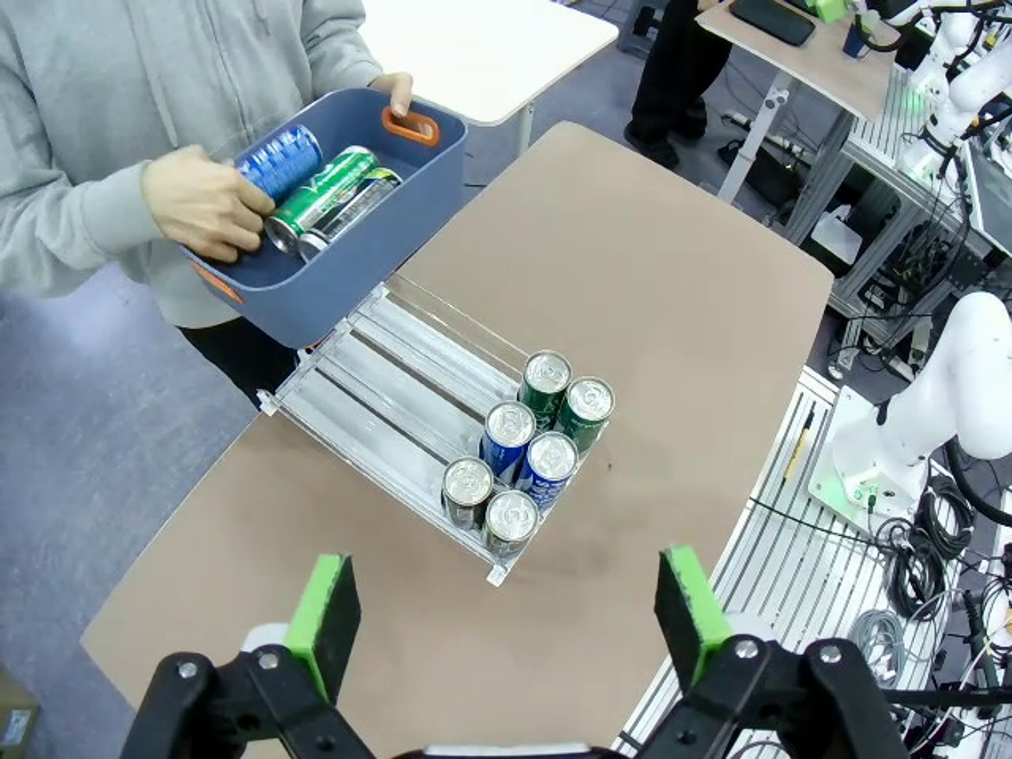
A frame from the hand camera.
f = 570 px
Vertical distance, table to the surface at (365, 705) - 0 mm
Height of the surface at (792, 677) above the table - 570 mm
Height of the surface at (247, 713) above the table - 561 mm
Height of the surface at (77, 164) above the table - 337 mm
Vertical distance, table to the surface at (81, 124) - 378 mm
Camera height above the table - 673 mm
